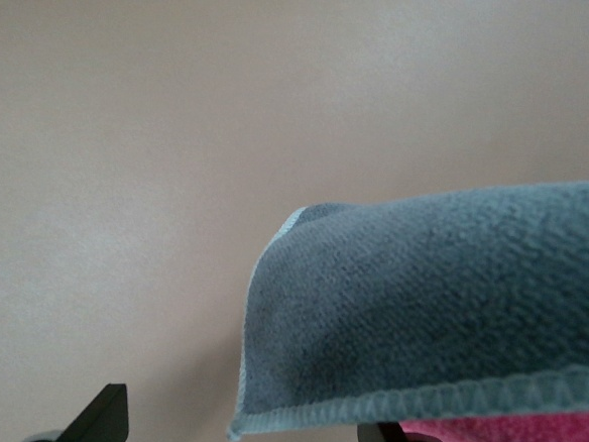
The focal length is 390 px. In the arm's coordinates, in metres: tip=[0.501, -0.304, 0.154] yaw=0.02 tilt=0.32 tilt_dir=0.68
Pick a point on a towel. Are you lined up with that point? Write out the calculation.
Towel: pixel (431, 307)
Going straight down, the gripper lands at: (244, 394)
Gap right in the picture ~ 0.038 m
Gap up in the picture ~ 0.038 m
Picture right, in the arm's axes = (cos(yaw), sin(yaw)) = (cos(0.02), sin(0.02)) = (1.000, 0.020)
Picture up, in the arm's axes = (-sin(yaw), cos(yaw)) = (-0.020, 1.000)
Move = gap right * picture right + gap up * picture up = 0.038 * (1.000, 0.020) + 0.038 * (-0.020, 1.000) = (0.037, 0.039) m
Goal = tip + move = (0.501, -0.304) + (0.037, 0.039) = (0.538, -0.265) m
Distance to move = sqrt(0.037**2 + 0.039**2) = 0.054 m
Lined up (within 0.02 m)? 0.054 >= 0.02, so no
